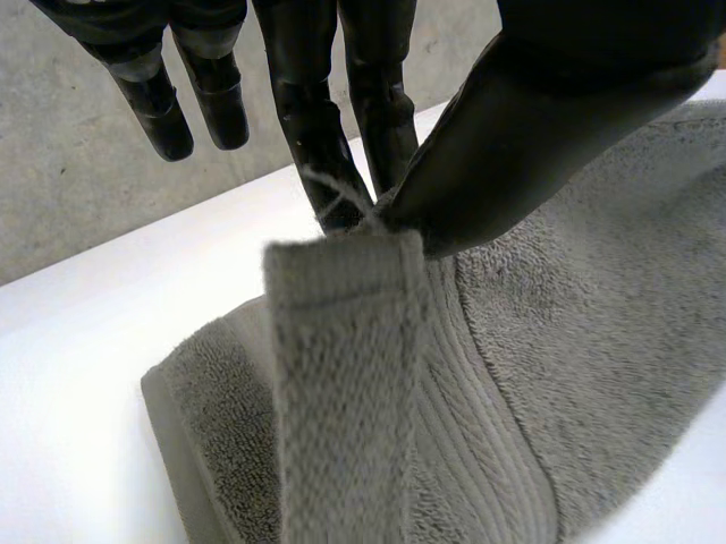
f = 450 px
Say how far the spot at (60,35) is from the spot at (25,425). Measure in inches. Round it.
Around 17 in, point to point.
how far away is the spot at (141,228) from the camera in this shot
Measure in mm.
I'd estimate 605 mm.
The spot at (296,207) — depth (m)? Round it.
Somewhere near 0.54 m.
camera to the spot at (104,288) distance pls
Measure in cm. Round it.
It's about 46 cm away.
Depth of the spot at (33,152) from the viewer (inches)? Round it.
It's roughly 20 in from the lens.
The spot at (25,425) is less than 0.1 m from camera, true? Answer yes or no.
No.
